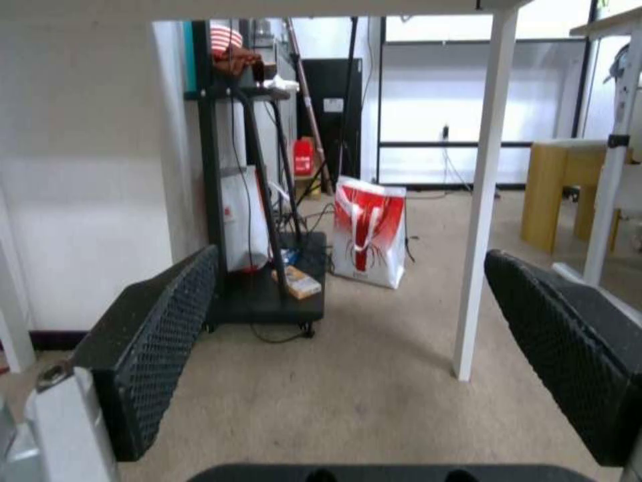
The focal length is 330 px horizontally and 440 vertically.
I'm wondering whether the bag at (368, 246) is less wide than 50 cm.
yes

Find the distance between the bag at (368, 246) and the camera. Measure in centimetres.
In camera coordinates, the bag at (368, 246) has a depth of 132.4 cm.

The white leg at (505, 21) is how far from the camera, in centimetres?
From the lens, the white leg at (505, 21) is about 65.6 cm away.

